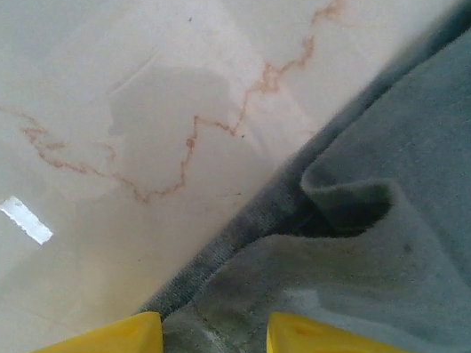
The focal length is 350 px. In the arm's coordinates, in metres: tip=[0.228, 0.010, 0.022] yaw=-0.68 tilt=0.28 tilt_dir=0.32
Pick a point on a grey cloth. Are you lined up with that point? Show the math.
Grey cloth: pixel (393, 178)
Spot straight below the gripper: (214, 327)
Gap right in the image ~ 0.047 m
Gap up in the image ~ 0.038 m
Image right, in the arm's axes = (cos(yaw), sin(yaw)) = (cos(-0.68), sin(-0.68)) = (0.778, -0.629)
Image up, in the arm's axes = (-sin(yaw), cos(yaw)) = (0.629, 0.778)
Move = gap right * image right + gap up * image up = 0.047 * (0.778, -0.629) + 0.038 * (0.629, 0.778) = (0.060, 0.000) m
New position = tip + move = (0.228, 0.010) + (0.060, 0.000) = (0.288, 0.010) m
Distance to move = sqrt(0.060**2 + 0.000**2) = 0.060 m
Lined up (within 0.02 m)? 0.060 >= 0.02, so no
